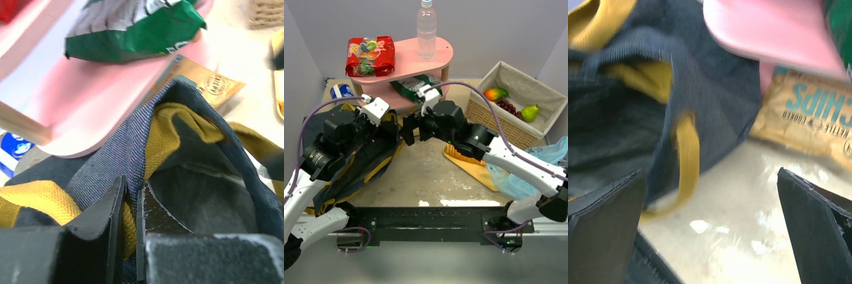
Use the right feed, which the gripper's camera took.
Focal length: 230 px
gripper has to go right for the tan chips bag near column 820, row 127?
Yes
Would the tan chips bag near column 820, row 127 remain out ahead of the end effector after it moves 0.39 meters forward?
No
